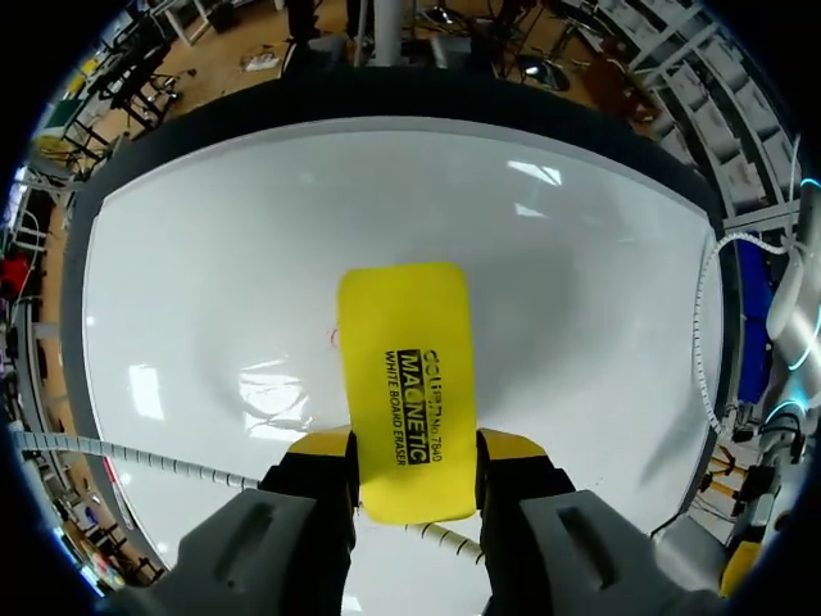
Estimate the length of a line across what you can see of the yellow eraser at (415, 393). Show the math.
Physical span ≈ 4.6 cm
Edge pixels: (348, 398), (472, 389)
Span in the image = √((472 − 348)² + (398 − 389)²) = 124 px
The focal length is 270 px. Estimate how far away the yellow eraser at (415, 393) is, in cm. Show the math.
Distance from the camera = focal length × physical span / span in the image = 270 × 4.6 / 124 = 10.0 cm
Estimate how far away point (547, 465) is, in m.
0.073
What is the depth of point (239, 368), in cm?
15.2
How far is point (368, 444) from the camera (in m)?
0.093
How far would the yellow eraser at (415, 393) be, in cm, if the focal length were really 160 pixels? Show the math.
Distance from the camera = focal length × physical span / span in the image = 160 × 4.6 / 124 = 5.9 cm
